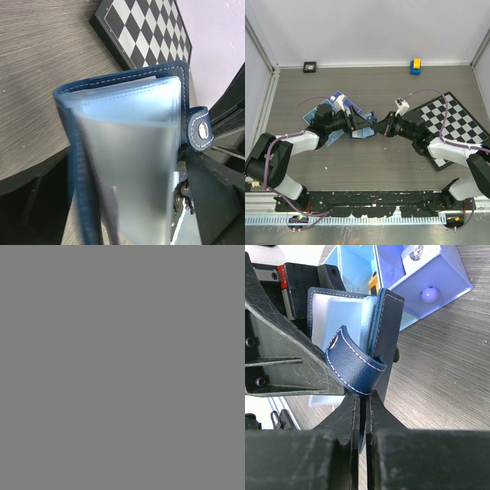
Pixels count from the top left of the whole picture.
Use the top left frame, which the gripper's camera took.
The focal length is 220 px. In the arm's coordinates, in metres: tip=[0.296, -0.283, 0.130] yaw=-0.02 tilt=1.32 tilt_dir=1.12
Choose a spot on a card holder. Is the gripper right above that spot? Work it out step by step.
Card holder: pixel (123, 153)
Where the gripper would land: (28, 155)
Offset right in the image ≈ -0.034 m (measured parallel to the ground, though from here the point appears right of the landing spot)
Offset up in the image ≈ -0.005 m
Image right, in the arm's axes = (cos(yaw), sin(yaw)) = (cos(-0.02), sin(-0.02)) = (1.000, -0.020)
Image up, in the arm's axes = (-sin(yaw), cos(yaw)) = (0.020, 1.000)
Move = offset right * image right + offset up * image up = -0.034 * (1.000, -0.020) + (-0.005) * (0.020, 1.000) = (-0.034, -0.004) m
New position = tip + move = (0.296, -0.283) + (-0.034, -0.004) = (0.262, -0.287) m
Length of the move = sqrt((-0.034)^2 + (-0.004)^2) = 0.034 m
Lined up (within 0.02 m)? 0.034 >= 0.02, so no
